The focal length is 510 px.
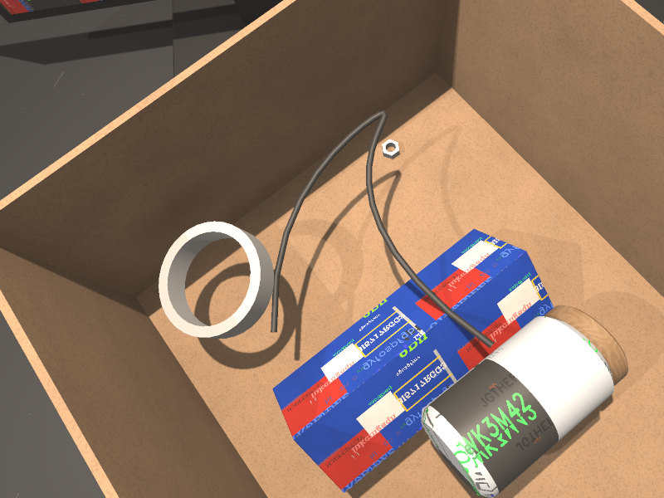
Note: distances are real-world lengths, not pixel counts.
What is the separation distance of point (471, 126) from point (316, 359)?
0.286 m

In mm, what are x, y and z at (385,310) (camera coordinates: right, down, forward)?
(45, 51, 430)

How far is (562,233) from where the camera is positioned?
49.0 cm

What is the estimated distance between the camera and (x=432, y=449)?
0.450 metres

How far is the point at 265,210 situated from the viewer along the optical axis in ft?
1.720

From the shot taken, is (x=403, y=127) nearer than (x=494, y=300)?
No

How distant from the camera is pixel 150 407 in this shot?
36.3cm

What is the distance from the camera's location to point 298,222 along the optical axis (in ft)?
1.697

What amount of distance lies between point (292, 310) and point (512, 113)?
0.909ft

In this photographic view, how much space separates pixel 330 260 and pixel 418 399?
0.542 feet

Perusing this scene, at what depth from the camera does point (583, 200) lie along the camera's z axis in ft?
1.553

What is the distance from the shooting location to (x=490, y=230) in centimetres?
49.7

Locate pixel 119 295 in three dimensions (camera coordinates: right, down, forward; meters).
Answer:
(-0.195, 0.042, 0.471)

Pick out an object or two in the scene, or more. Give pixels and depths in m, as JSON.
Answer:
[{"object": "box", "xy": [407, 356], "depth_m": 0.381}, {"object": "jar", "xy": [524, 397], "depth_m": 0.341}, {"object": "nut", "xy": [392, 144], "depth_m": 0.526}]

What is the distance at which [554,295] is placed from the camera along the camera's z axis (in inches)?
18.72

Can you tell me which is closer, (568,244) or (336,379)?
(336,379)

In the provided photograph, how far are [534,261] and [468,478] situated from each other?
8.77 inches

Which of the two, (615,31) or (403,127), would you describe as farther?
(403,127)
